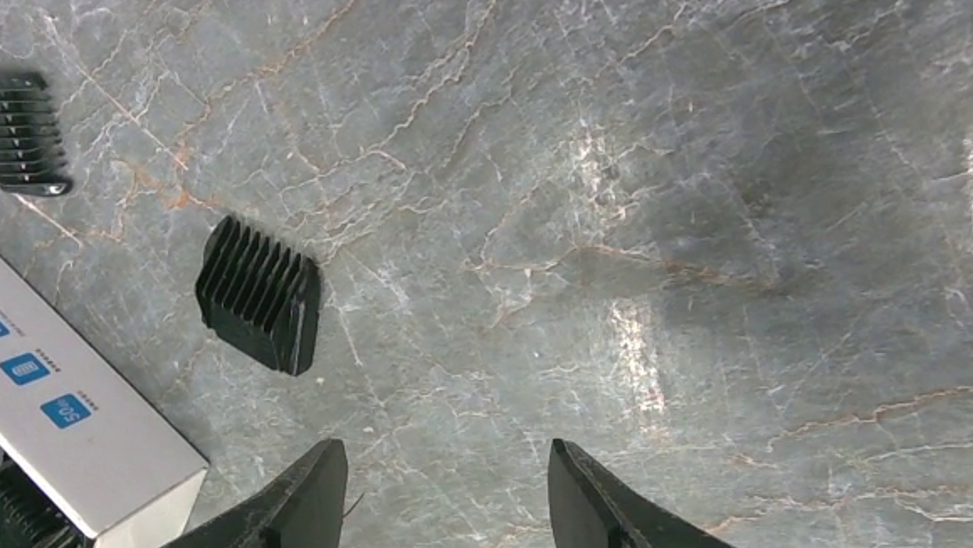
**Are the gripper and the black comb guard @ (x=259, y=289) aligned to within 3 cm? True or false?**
false

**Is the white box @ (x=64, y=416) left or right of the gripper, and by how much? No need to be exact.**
Maybe 17 cm to the left.

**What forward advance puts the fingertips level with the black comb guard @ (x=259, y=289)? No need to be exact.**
9 cm along the approach axis.

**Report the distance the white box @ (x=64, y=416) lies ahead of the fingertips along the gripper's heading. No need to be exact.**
9 cm forward.

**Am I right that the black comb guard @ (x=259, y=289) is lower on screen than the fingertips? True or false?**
False.

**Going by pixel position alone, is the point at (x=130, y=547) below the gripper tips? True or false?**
True.

